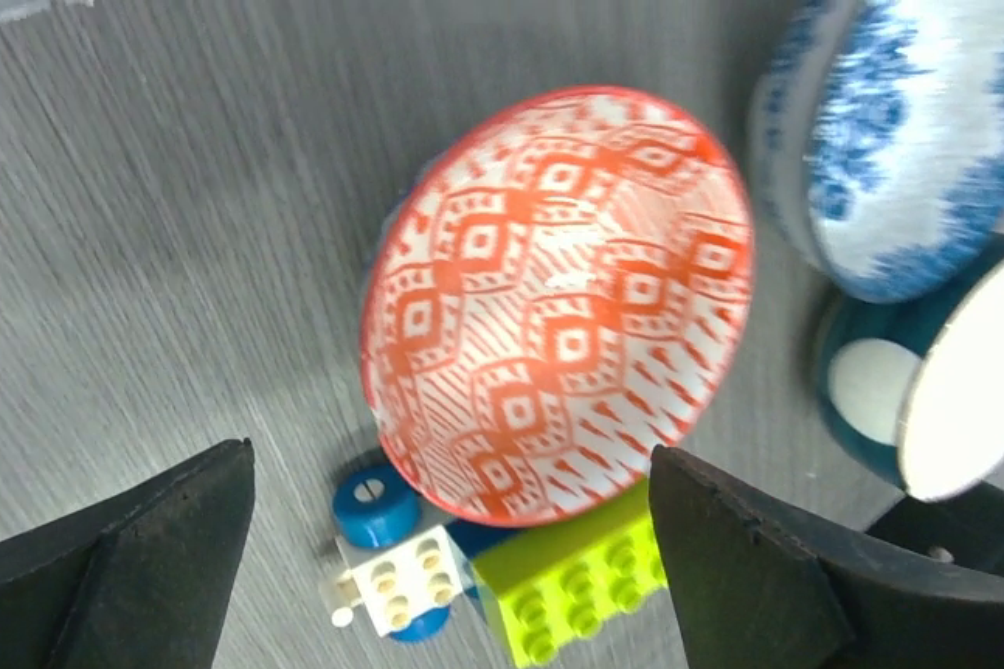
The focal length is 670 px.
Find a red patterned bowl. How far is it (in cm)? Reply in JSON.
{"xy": [564, 272], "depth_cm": 21.3}
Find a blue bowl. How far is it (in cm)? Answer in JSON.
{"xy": [942, 365], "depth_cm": 24.8}
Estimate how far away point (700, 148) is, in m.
0.170
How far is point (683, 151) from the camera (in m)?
0.172
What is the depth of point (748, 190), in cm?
25.7
